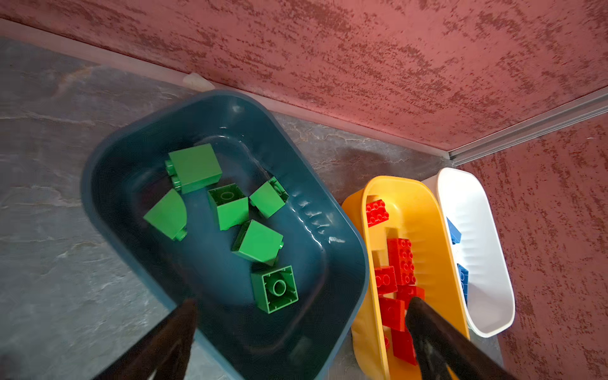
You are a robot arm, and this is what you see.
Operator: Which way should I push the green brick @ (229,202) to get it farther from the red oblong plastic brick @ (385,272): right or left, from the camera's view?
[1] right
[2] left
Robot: 2
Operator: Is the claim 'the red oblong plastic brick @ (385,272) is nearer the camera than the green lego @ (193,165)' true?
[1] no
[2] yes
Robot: 1
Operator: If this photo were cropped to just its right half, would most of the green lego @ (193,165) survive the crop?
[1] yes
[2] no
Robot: 2
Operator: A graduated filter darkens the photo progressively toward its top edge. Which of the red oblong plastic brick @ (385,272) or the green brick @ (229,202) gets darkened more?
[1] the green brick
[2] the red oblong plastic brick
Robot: 1
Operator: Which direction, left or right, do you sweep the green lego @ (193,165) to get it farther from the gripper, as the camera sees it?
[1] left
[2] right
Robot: 1
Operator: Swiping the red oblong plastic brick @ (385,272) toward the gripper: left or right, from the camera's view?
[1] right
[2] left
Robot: 2
